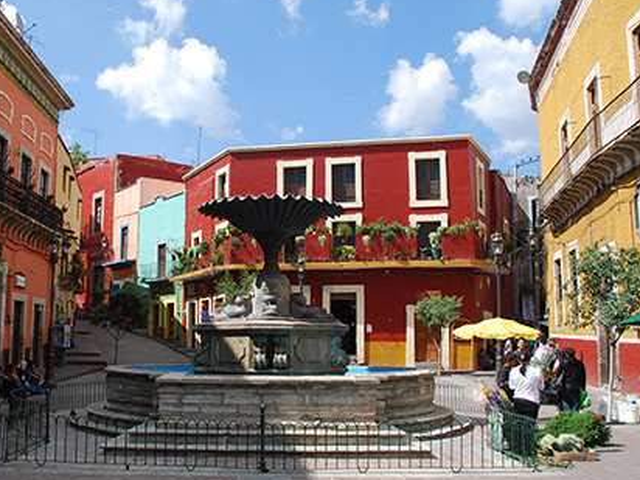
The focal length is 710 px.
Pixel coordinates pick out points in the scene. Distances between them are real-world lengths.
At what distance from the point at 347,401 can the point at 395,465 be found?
4.39 ft

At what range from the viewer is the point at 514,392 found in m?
9.92

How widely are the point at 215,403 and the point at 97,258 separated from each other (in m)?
37.3

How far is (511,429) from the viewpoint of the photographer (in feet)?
29.6

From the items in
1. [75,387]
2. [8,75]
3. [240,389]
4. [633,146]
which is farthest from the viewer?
[8,75]

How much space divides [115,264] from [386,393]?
35.0m

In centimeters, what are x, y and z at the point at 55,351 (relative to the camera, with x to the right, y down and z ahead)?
(-973, 411, 2541)

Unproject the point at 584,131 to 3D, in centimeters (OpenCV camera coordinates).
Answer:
(668, -276, 1834)

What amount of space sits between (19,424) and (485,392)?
6247 mm

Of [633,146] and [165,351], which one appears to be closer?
[633,146]

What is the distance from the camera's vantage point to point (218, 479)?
744 cm

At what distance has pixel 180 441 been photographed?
8.69 metres

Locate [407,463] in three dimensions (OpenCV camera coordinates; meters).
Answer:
(1.04, 2.66, 8.54)

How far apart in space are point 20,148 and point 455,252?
17974 millimetres

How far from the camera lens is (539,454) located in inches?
354

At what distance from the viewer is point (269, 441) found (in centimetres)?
886

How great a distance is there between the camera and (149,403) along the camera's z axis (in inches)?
406

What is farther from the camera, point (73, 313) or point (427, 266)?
point (73, 313)

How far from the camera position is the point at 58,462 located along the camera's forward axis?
26.6ft

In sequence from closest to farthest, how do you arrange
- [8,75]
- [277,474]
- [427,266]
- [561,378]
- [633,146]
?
[277,474]
[561,378]
[633,146]
[8,75]
[427,266]

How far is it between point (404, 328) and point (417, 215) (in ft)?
16.6

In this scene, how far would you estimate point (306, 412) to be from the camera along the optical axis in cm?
954

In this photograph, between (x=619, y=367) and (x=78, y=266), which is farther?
(x=78, y=266)
